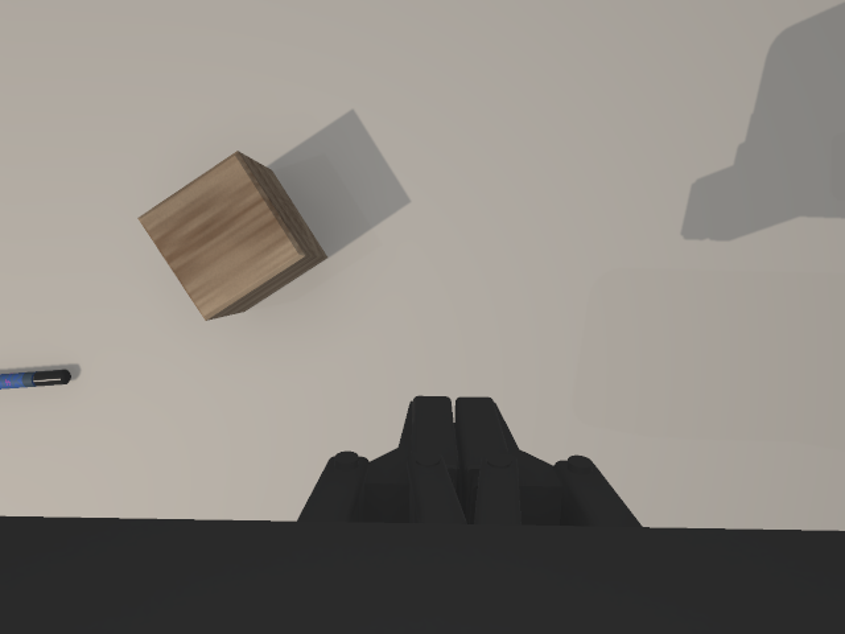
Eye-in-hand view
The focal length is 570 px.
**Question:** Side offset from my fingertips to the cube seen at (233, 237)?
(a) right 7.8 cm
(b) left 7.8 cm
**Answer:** (b)

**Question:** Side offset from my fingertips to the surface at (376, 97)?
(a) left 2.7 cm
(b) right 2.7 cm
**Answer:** (a)

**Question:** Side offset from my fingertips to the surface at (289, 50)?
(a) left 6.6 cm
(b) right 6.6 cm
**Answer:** (a)

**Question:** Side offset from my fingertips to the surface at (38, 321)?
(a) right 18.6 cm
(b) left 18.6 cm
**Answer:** (b)

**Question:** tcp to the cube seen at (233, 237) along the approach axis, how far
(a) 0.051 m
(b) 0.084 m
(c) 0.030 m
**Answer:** (b)

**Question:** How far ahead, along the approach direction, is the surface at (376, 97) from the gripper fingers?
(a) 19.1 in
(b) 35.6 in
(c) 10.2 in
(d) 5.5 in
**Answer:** (d)

